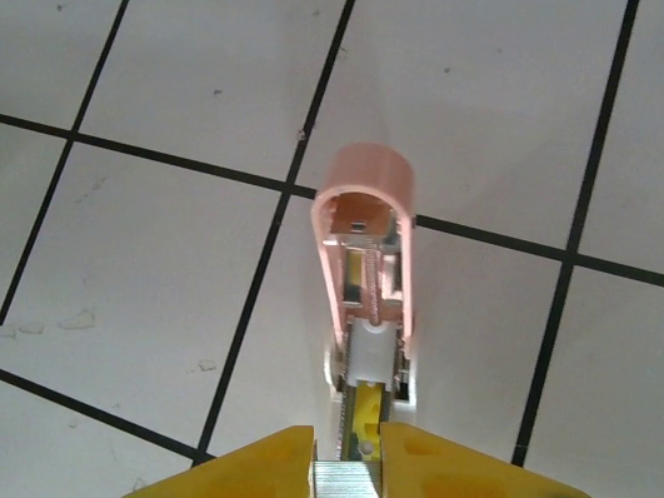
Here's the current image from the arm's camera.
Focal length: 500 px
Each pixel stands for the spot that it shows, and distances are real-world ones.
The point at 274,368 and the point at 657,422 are 12.0 centimeters apart.
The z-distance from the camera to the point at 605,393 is 14.7 centimeters.
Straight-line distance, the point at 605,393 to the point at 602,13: 13.0 centimeters.
